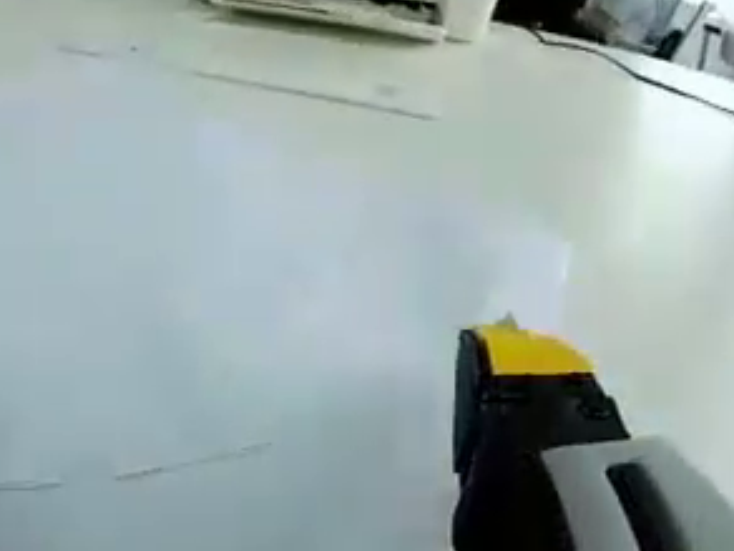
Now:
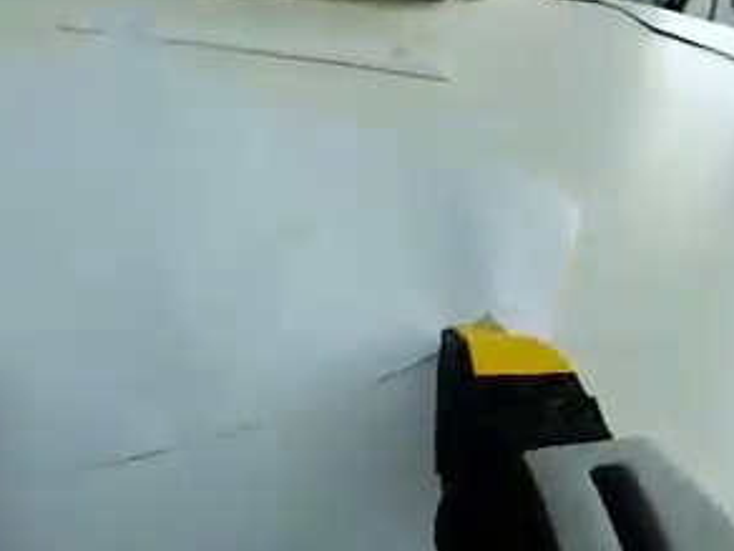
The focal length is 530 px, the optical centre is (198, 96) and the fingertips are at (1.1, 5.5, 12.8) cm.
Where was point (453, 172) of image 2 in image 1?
[435, 211]
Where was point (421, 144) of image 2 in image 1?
[404, 183]
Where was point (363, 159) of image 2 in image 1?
[346, 196]
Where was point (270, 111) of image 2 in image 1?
[257, 145]
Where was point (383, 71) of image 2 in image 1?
[373, 108]
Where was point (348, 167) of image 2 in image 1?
[330, 203]
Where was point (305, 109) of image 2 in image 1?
[291, 144]
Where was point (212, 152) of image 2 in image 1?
[198, 182]
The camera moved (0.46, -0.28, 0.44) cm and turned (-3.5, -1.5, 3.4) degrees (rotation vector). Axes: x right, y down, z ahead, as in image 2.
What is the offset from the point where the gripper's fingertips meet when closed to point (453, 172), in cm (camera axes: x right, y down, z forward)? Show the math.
In image 1: (435, 211)
Lens distortion: too large to triangulate
Depth by eye ≈ 20.2 cm
Right of the camera ≈ 10.7 cm
Down from the camera ≈ 3.2 cm
From the fingertips = (right, down, depth) - fingertips = (10.7, 3.2, 20.2) - (1.1, 5.5, 12.8) = (9.6, -2.3, 7.4) cm
Between the fingers? no
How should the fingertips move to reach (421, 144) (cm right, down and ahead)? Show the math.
In image 1: (404, 183)
Lens distortion: too large to triangulate
Depth by eye ≈ 22.6 cm
Right of the camera ≈ 10.1 cm
Down from the camera ≈ 2.2 cm
From the fingertips = (right, down, depth) - fingertips = (10.1, 2.2, 22.6) - (1.1, 5.5, 12.8) = (9.0, -3.3, 9.8) cm
Between the fingers? no
